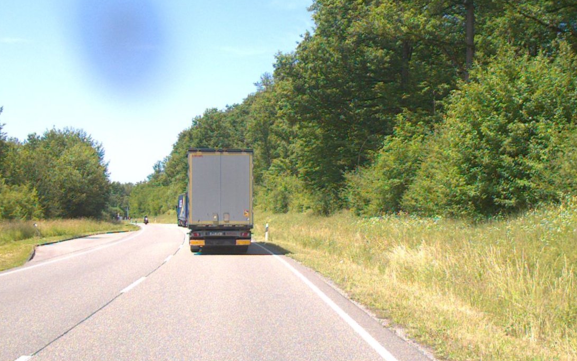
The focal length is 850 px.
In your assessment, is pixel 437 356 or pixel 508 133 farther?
pixel 508 133

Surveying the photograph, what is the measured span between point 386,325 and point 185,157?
69.6 ft

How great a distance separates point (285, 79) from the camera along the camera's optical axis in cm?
7314

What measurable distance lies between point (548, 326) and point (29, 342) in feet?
22.2

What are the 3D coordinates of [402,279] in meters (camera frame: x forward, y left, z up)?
(20.79, -2.78, -2.31)

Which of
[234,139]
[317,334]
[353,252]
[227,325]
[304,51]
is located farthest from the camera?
[304,51]

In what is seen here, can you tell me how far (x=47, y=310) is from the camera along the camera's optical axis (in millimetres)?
13552

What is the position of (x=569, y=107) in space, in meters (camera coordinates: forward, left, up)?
(27.19, -8.90, 2.21)

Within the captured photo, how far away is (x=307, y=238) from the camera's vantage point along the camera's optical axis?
145 feet

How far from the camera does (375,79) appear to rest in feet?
229

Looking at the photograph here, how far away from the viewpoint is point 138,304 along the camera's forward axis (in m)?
14.6

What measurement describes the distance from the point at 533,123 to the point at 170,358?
67.0 feet

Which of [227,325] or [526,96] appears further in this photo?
[526,96]

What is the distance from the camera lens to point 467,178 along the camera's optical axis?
95.6ft

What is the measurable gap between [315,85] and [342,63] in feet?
9.15

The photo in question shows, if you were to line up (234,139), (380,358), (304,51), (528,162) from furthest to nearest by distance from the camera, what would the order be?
(304,51)
(234,139)
(528,162)
(380,358)

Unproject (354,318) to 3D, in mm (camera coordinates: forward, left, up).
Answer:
(12664, -977, -1961)

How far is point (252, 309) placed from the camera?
45.0 ft

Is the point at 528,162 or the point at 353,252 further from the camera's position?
the point at 353,252

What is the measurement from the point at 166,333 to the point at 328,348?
2352mm

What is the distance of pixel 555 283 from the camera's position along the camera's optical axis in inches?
596

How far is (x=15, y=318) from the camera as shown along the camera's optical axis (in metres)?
12.5

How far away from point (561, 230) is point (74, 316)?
38.9 feet
